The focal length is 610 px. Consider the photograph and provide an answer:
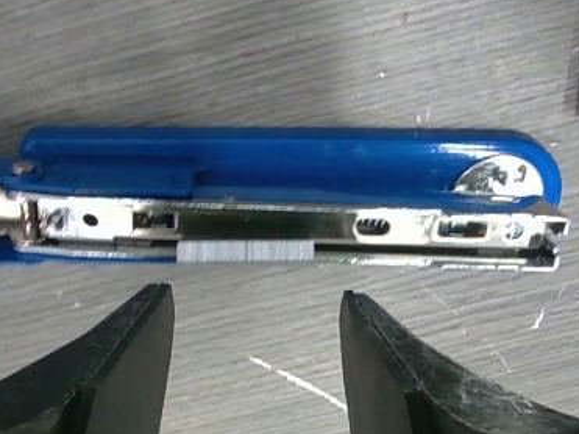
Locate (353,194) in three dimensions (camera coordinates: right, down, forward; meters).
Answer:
(0.017, -0.006, 0.163)

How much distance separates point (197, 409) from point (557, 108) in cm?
15.0

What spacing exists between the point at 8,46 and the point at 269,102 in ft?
0.23

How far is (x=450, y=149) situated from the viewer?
173 mm

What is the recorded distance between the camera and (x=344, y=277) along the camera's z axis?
19.5 cm

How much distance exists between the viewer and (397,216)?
0.15 metres

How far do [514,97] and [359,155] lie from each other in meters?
0.05

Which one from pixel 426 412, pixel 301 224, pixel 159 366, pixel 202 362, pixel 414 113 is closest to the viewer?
pixel 426 412

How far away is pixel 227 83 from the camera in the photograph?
0.17m

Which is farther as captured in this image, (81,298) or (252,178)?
(81,298)

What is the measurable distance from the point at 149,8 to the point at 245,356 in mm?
113

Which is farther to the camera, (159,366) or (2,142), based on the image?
(2,142)

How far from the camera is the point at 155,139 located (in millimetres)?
162

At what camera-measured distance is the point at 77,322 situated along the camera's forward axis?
191mm

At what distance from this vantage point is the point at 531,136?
0.18 m

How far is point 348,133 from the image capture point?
170 mm

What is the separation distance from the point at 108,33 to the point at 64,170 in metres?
0.04

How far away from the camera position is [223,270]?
0.19 meters

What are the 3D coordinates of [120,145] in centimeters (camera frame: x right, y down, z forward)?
(-4.5, -1.9, 16.1)

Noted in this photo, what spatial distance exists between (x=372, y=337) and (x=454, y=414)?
3.6 cm

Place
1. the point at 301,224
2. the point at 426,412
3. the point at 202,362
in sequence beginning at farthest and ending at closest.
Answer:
the point at 202,362 → the point at 301,224 → the point at 426,412

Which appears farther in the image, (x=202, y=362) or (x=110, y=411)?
(x=202, y=362)

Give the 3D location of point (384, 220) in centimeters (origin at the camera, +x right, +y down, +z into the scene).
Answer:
(2.4, 0.1, 15.7)
